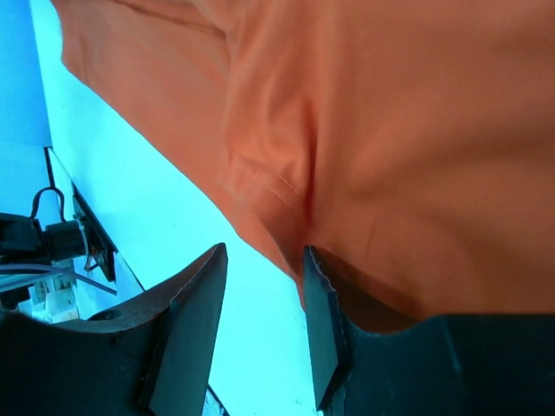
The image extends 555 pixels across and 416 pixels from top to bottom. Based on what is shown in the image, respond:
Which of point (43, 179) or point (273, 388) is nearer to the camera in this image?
point (273, 388)

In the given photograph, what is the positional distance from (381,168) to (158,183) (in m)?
0.243

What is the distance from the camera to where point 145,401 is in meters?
0.063

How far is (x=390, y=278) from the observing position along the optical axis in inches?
5.60

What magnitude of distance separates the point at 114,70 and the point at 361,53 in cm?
29.8

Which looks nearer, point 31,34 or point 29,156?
point 31,34

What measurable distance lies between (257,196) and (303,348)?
0.097m

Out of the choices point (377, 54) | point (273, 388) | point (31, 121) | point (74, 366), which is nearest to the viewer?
point (74, 366)

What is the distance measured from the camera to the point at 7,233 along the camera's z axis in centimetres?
49.0

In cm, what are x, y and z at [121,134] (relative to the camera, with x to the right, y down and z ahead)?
(-16.9, -8.0, 37.6)

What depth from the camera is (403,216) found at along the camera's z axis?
0.130 meters

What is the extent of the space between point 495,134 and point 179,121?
21.7 centimetres

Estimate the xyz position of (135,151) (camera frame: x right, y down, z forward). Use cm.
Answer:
(-14.3, -5.7, 35.2)

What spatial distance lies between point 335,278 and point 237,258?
0.145 meters

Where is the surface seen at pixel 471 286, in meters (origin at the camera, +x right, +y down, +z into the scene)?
(0.066, 0.027, 0.116)

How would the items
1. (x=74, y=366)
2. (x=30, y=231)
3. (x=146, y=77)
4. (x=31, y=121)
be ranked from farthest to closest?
(x=31, y=121) > (x=30, y=231) > (x=146, y=77) > (x=74, y=366)

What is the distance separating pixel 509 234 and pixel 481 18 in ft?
0.205

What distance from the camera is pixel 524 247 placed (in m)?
0.101

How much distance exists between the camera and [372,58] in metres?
0.122

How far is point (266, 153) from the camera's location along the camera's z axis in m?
0.167

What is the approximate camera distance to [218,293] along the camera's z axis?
0.400ft

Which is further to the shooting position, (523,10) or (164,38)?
(164,38)

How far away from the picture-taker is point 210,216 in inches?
10.08
